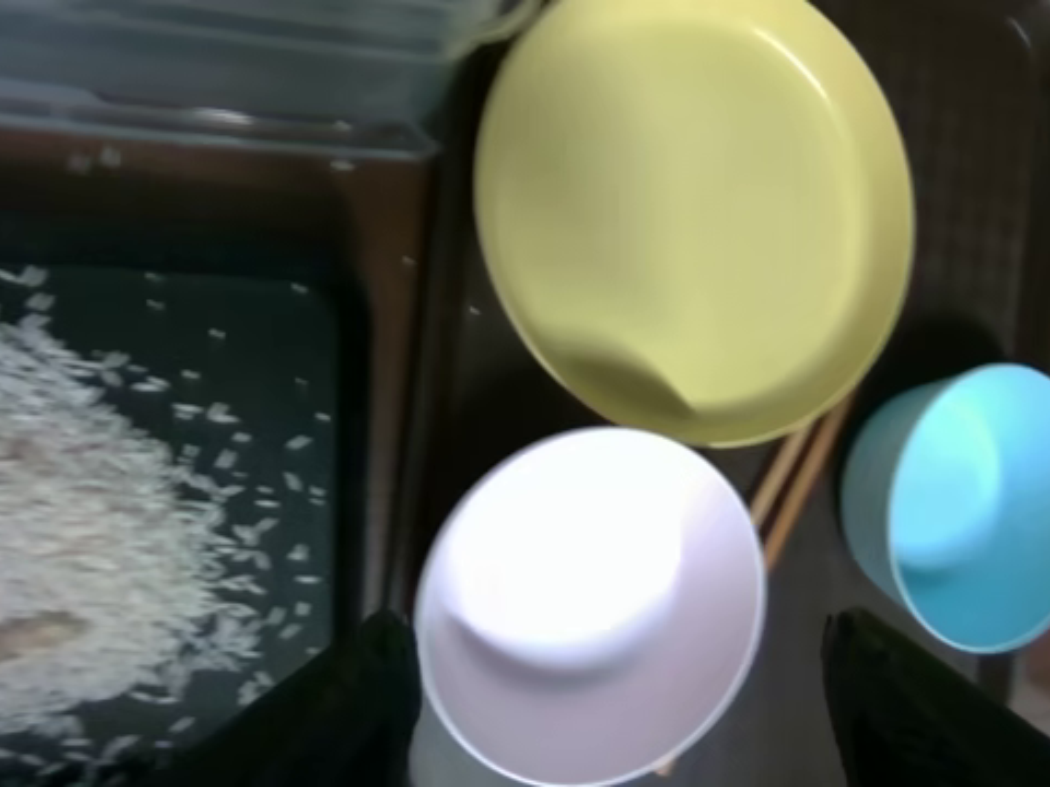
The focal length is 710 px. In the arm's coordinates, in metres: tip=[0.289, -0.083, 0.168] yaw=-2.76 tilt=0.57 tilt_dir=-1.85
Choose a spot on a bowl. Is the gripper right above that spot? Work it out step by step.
Bowl: pixel (972, 499)
Going straight down, the gripper lands at: (459, 503)
Gap right in the picture: about 0.253 m
Gap up in the picture: about -0.019 m
Picture right, in the arm's axes = (cos(yaw), sin(yaw)) = (cos(-2.76), sin(-2.76)) = (-0.928, -0.372)
Picture up, in the arm's axes = (-sin(yaw), cos(yaw)) = (0.372, -0.928)
Move = gap right * picture right + gap up * picture up = 0.253 * (-0.928, -0.372) + (-0.019) * (0.372, -0.928) = (-0.242, -0.076) m
New position = tip + move = (0.289, -0.083) + (-0.242, -0.076) = (0.047, -0.159) m
Distance to move = sqrt((-0.242)^2 + (-0.076)^2) = 0.254 m
Lined up (within 0.02 m)? 0.254 >= 0.02, so no
